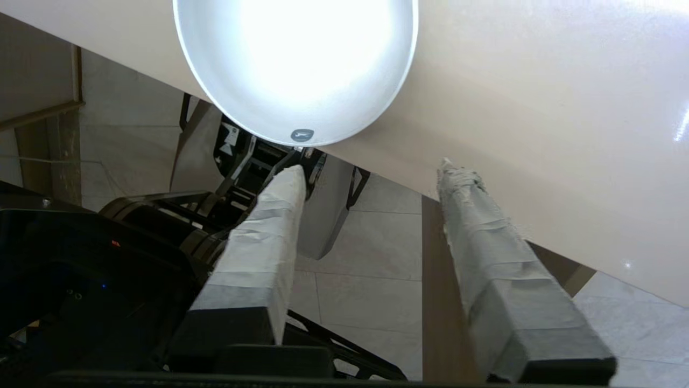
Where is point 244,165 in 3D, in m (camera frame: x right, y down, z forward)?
(-0.299, -0.083, 0.998)

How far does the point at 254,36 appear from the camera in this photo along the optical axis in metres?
0.211

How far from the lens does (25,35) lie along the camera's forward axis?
1050mm

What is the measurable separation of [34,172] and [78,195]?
25.2 centimetres

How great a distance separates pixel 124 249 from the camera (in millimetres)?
423

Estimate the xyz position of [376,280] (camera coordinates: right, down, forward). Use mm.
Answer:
(122, 367, 1484)

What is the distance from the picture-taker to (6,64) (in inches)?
40.76

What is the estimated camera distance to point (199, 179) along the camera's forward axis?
1129mm

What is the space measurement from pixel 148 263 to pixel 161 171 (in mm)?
1201

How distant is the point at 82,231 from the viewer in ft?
1.371

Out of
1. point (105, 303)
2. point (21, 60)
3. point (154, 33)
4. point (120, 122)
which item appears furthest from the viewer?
point (120, 122)

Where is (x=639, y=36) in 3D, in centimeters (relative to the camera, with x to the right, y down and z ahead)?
(16.2, -8.8, 19.1)

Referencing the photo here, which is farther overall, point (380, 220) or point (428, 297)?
point (380, 220)

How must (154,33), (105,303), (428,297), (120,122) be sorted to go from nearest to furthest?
(154,33) → (105,303) → (428,297) → (120,122)

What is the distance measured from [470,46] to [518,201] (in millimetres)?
117

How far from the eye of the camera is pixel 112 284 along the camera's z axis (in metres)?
0.375

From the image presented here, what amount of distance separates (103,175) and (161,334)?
1.474 m

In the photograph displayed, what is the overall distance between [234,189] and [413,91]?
2.674 ft

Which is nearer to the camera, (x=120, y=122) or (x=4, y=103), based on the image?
(x=4, y=103)

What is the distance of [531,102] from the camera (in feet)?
0.713

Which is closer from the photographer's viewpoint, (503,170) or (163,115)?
(503,170)

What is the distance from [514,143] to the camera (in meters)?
0.232

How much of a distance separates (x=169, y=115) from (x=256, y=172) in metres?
0.577
